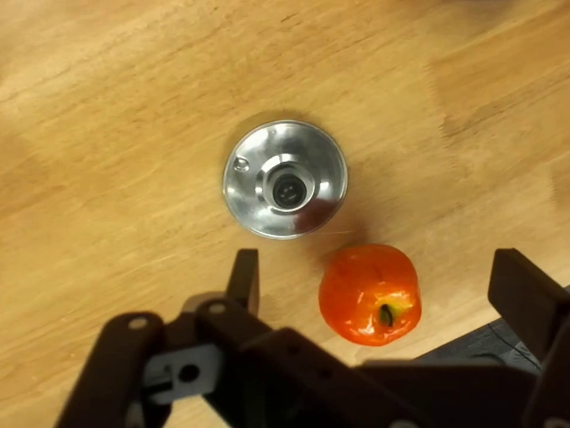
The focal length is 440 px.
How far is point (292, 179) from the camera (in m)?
0.303
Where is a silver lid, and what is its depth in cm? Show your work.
Location: (284, 182)
Endpoints: (223, 179), (347, 179)
Size in pixels = 347 − 223 = 124 px
True size ≈ 9.2 cm
Distance from the camera = focal length × true size ÷ size in pixels = 440 × 9.2 ÷ 124 = 32.6 cm
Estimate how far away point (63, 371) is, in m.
0.366
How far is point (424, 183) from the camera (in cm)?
35.1
